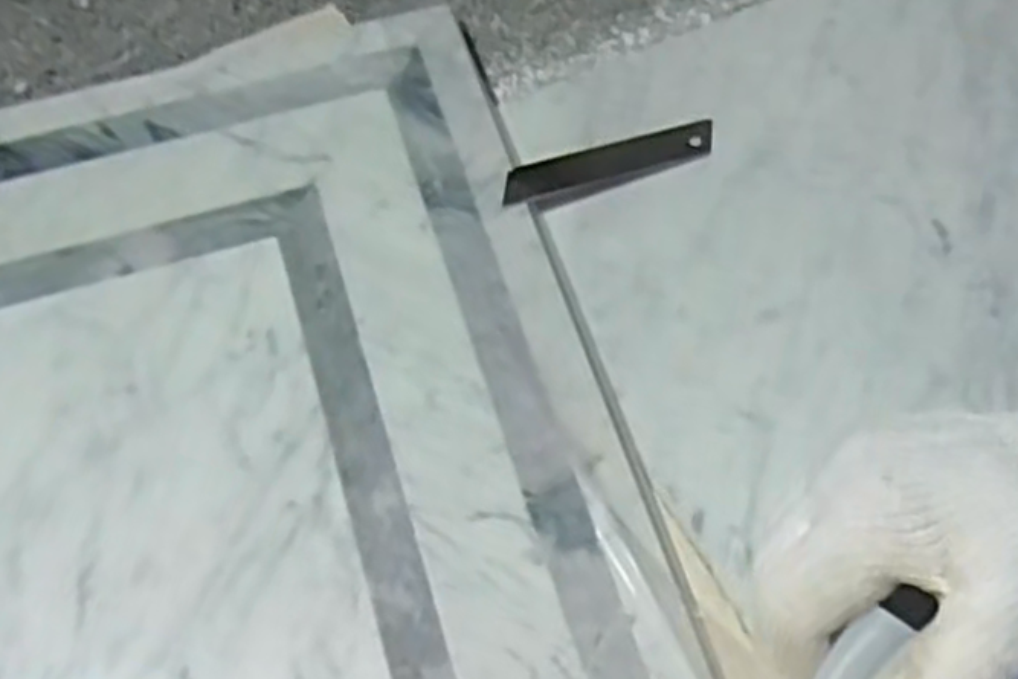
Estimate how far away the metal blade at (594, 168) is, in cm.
46.3
